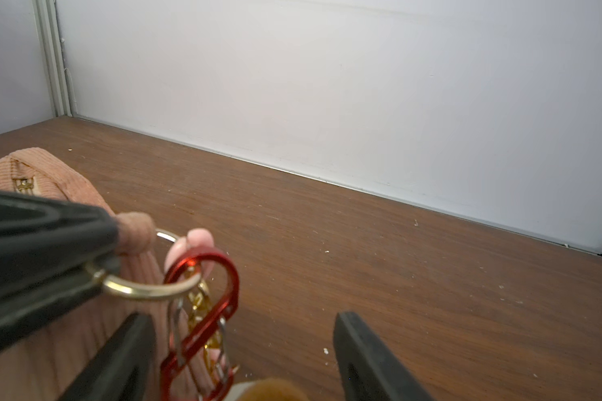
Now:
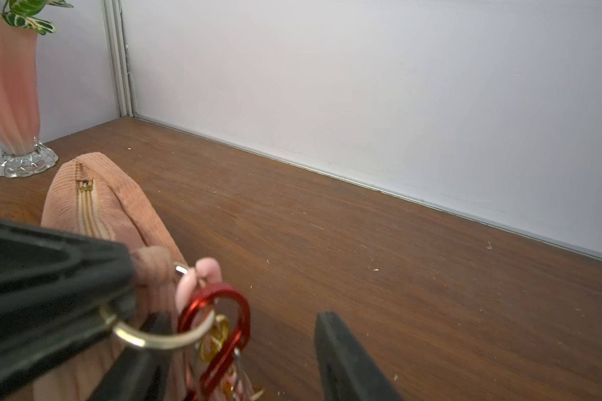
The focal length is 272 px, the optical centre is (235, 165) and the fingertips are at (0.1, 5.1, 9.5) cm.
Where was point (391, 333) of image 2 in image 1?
[343, 305]
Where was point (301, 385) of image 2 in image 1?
[267, 364]
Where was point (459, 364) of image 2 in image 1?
[398, 323]
